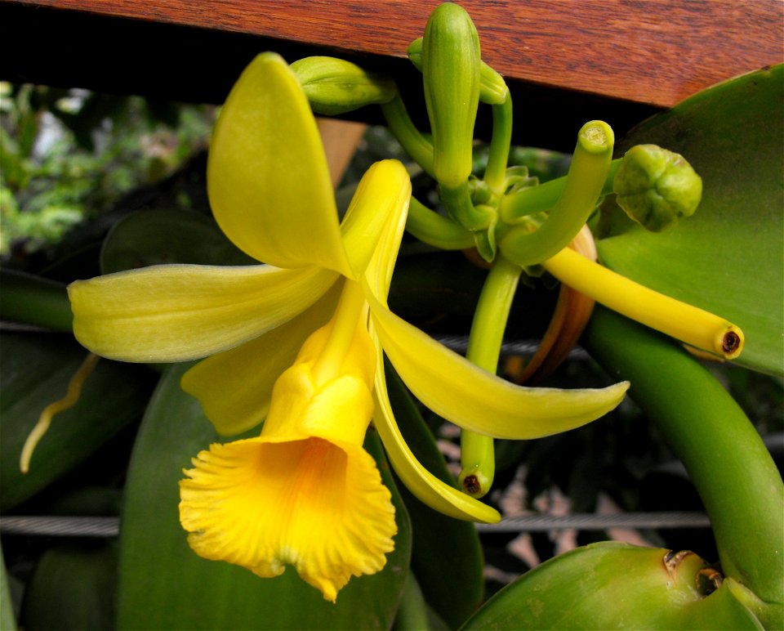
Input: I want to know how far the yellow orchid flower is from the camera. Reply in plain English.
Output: The yellow orchid flower has a depth from the camera of 20.1 cm.
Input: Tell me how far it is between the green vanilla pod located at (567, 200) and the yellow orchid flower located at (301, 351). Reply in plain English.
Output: The Euclidean distance from the green vanilla pod located at (567, 200) to the yellow orchid flower located at (301, 351) measures 6.0 cm.
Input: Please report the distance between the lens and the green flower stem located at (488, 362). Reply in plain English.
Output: Measured from the camera, the green flower stem located at (488, 362) is 22.1 cm away.
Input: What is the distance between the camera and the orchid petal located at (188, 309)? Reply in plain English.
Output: The distance between the camera and the orchid petal located at (188, 309) comes out to 19.7 cm.
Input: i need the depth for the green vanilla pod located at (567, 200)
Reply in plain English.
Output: Seen from the camera, the green vanilla pod located at (567, 200) lies at a depth of 19.9 cm.
